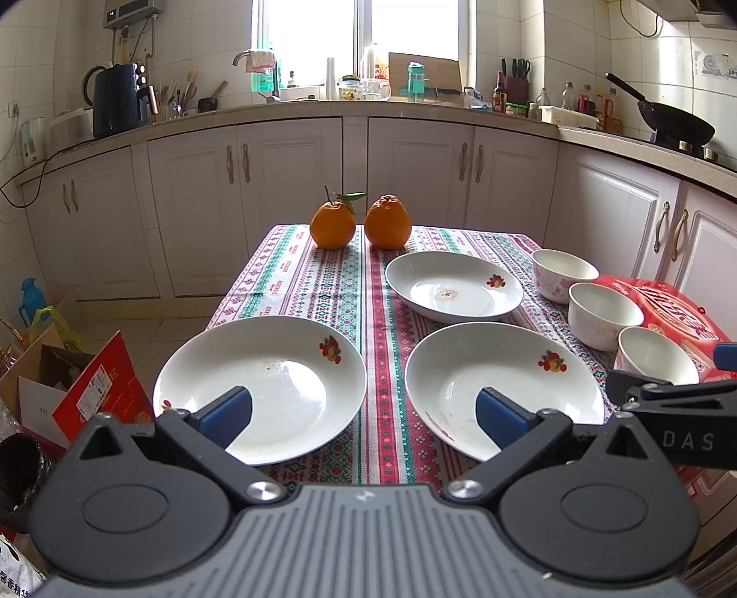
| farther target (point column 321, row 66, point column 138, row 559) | point column 321, row 66 |
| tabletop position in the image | column 318, row 280 |
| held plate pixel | no held plate in view |
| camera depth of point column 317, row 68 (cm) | 136.5 |
